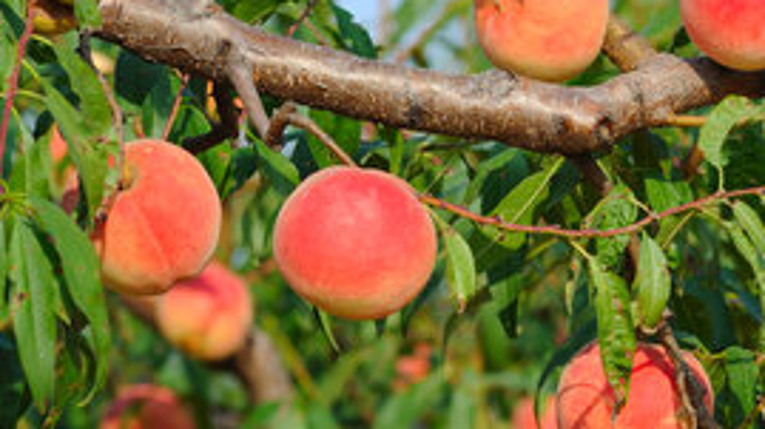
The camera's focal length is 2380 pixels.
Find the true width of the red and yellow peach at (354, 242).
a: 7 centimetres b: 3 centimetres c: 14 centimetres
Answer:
a
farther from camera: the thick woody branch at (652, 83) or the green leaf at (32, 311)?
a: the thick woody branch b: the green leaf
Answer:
a
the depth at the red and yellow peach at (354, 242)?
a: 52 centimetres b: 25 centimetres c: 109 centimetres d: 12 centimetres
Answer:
c
